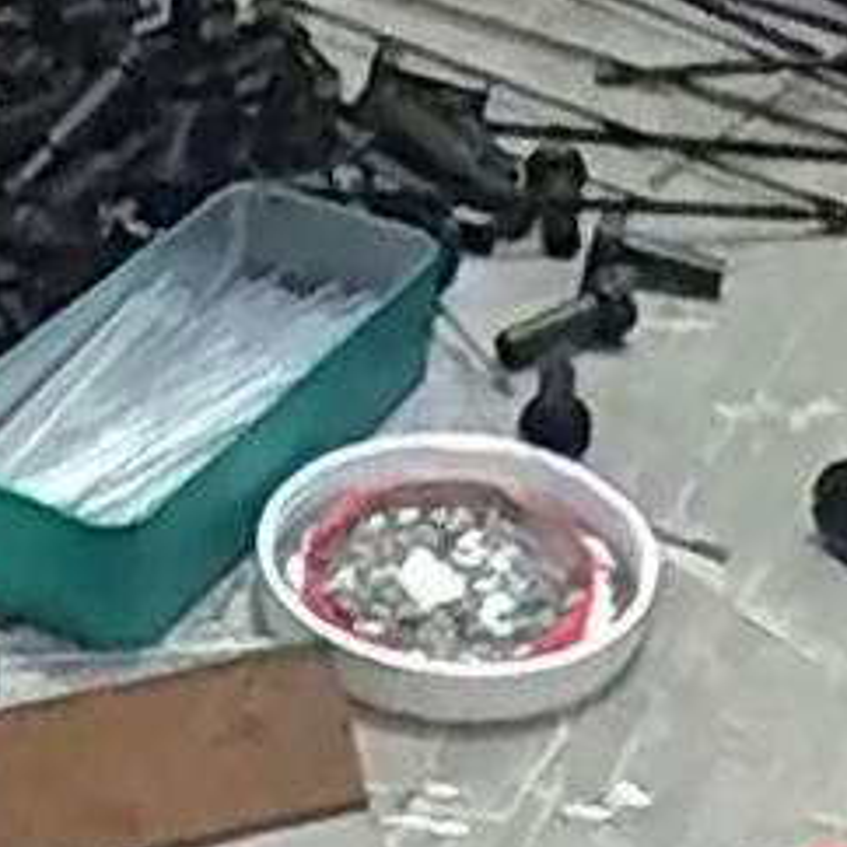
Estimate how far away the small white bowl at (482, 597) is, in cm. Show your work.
Endpoints: (257, 577), (660, 577)
True size ~ 9.4 cm
Size in the image = 660 - 257 = 403 px
Focal length ~ 2300 px
Distance = focal length * true size / size in the image = 2300 * 9.4 / 403 = 53.6 cm
